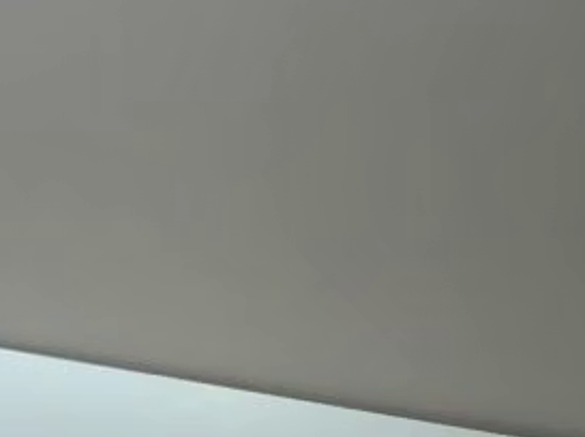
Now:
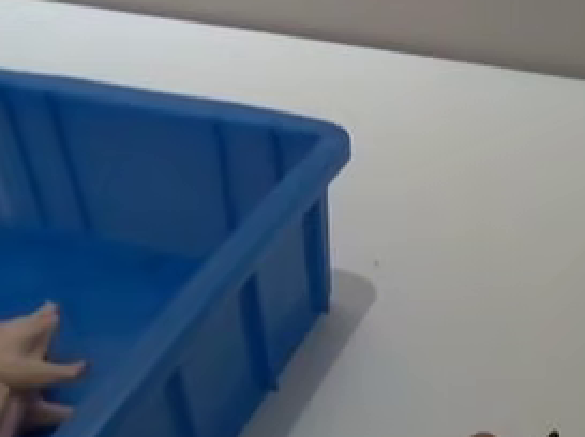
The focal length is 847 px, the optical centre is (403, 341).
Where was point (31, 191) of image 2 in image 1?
out of view
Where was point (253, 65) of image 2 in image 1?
[218, 421]
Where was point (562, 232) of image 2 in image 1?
out of view
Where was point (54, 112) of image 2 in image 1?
out of view
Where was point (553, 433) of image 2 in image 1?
out of view
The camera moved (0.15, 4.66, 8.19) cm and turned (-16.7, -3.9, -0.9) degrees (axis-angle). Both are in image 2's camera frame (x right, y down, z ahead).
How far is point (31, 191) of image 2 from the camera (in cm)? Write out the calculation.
Match in image 1: out of view, so can't triangulate
Estimated depth ≈ 36.1 cm
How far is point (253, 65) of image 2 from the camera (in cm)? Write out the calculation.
Match in image 1: (218, 421)
Lens distortion: small
Corrected for the turn = (218, 421) rotated by (16.7, 3.9, 0.9) degrees = (276, 170)
Disparity in y = 170 - 65 = 105 px
Pixels from centre = 170 - 341 = -171 px
Depth = (focal length × move down - pixels from centre × move ahead) / disparity = (847 × 4.66 - (-171) × 8.19) / 105 = (3947.02 - (-1400.49)) / 105 = 5347.51 / 105 = 50.9 cm
